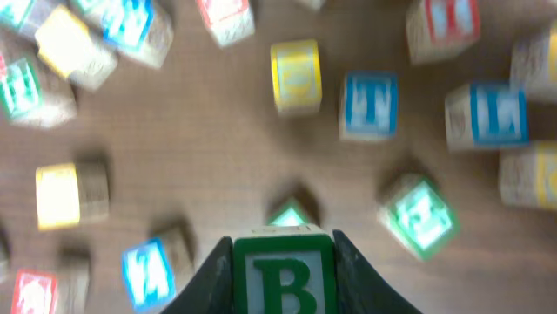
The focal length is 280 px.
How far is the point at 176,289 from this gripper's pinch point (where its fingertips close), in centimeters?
11.2

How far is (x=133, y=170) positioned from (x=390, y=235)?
192mm

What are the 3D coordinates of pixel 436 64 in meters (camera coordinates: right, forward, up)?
(0.112, 0.196, 0.064)

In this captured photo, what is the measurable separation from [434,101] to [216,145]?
6.20 inches

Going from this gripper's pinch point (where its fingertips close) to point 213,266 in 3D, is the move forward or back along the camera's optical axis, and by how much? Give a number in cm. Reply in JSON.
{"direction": "back", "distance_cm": 2.2}

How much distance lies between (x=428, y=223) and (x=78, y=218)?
0.717 ft

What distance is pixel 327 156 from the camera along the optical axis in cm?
20.0

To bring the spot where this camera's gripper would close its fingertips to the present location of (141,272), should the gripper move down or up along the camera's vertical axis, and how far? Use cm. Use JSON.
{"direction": "down", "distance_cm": 3.8}

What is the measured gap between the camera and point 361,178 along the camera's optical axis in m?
0.196

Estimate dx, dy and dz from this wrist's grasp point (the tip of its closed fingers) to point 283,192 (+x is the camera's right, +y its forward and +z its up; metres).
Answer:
(0.006, 0.106, 0.009)

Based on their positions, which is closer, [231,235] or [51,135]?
[231,235]

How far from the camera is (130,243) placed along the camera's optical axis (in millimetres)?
210

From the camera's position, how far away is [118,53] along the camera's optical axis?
221mm

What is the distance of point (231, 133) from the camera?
0.208 meters

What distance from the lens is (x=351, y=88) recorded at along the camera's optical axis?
0.170 m

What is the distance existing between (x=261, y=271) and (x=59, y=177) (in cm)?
17.5

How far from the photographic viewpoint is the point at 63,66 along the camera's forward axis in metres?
0.193

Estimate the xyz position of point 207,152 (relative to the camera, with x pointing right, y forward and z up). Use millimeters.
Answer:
(-50, 209, 3)

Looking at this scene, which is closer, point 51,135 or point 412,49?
point 412,49

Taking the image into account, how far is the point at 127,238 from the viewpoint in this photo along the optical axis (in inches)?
8.30

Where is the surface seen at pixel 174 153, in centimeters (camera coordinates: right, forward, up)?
(-7.6, 21.1, 0.1)

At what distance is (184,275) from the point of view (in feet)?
0.616

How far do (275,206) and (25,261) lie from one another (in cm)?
20.1
